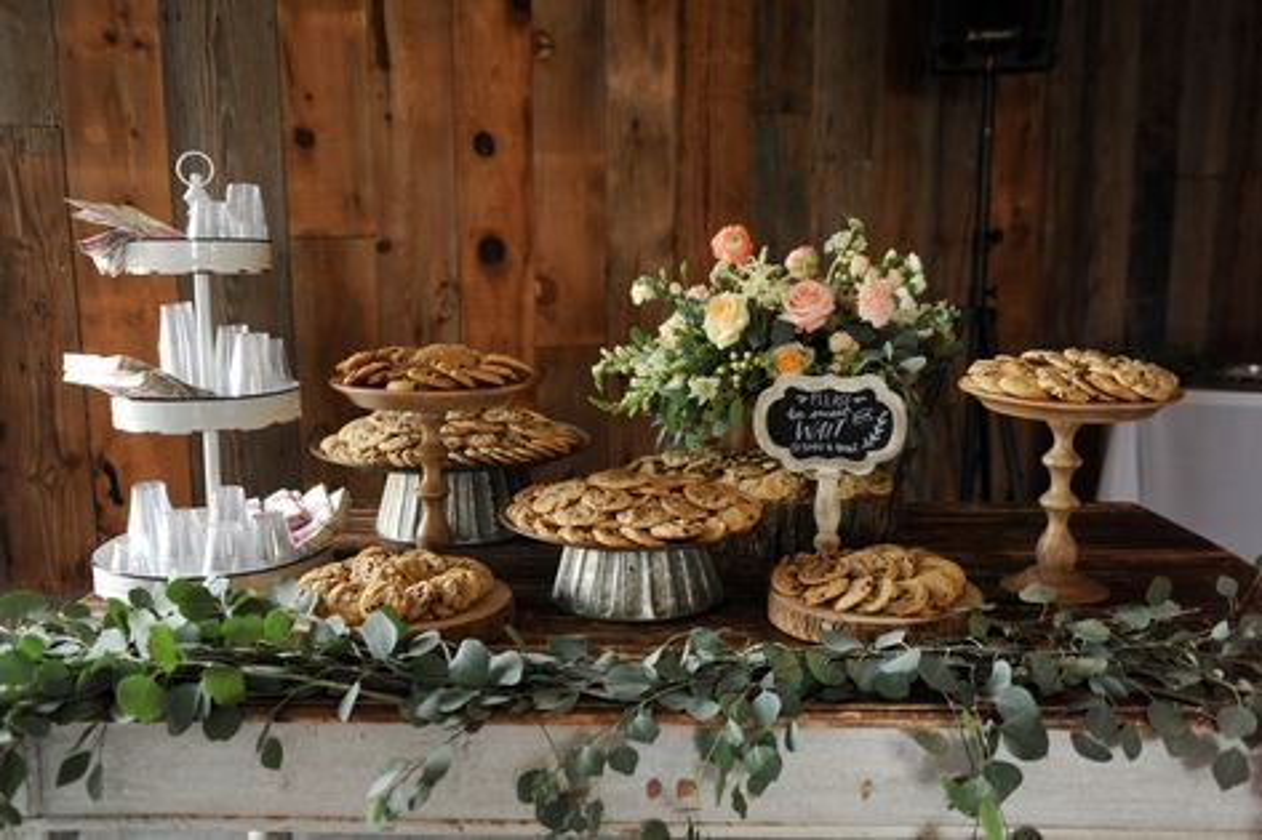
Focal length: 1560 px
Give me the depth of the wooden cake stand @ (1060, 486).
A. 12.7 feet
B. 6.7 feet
B
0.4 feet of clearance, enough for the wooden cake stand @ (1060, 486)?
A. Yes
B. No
B
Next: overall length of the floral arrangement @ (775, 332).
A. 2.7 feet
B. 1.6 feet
B
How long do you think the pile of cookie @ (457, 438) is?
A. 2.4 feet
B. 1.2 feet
B
